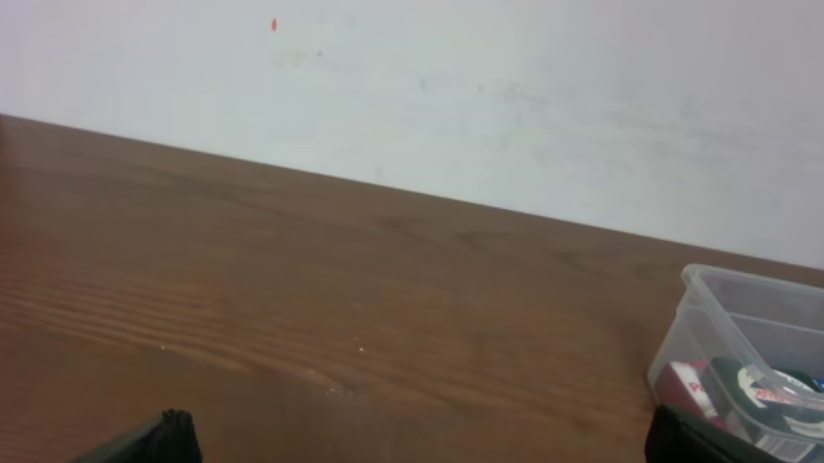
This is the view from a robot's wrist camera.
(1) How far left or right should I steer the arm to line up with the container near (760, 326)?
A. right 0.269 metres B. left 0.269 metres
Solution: A.
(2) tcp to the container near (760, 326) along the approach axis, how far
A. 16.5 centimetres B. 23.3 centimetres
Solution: B.
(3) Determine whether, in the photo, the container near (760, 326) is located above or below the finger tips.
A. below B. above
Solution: B.
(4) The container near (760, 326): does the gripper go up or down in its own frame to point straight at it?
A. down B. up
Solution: A.
